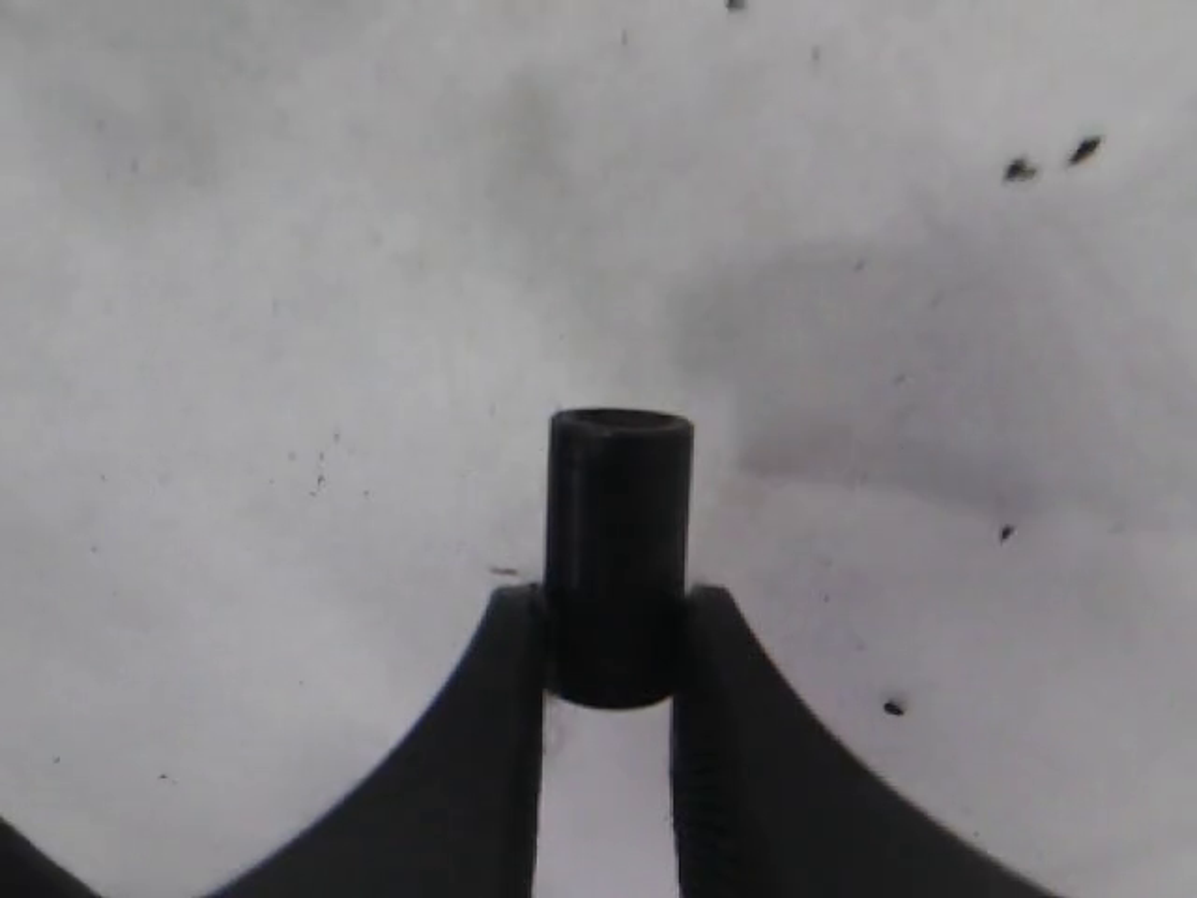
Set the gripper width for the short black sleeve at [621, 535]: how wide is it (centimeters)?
1.7 centimeters
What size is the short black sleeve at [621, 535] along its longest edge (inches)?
1.4 inches
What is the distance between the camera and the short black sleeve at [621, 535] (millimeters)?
108 millimeters
